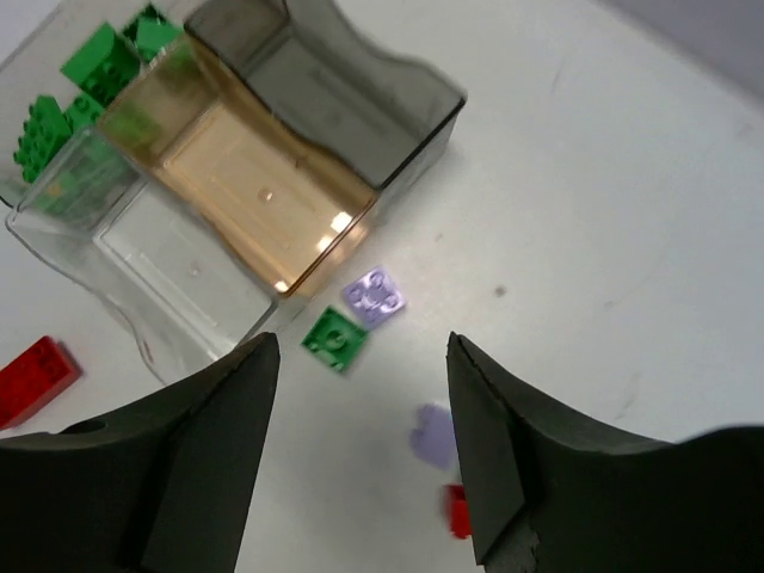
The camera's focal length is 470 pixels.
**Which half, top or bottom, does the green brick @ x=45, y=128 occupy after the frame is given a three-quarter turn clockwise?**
bottom

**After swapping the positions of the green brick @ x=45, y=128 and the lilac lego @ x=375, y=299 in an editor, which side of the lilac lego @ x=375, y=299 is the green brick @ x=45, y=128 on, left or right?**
right

